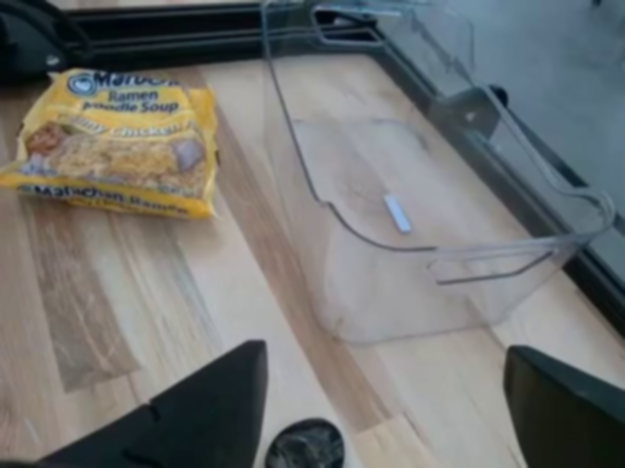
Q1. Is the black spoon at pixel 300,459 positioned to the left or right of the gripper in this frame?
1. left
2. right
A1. 1.

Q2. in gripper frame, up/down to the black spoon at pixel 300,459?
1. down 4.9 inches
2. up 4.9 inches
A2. 1.

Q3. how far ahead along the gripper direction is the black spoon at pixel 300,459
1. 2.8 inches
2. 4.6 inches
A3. 2.

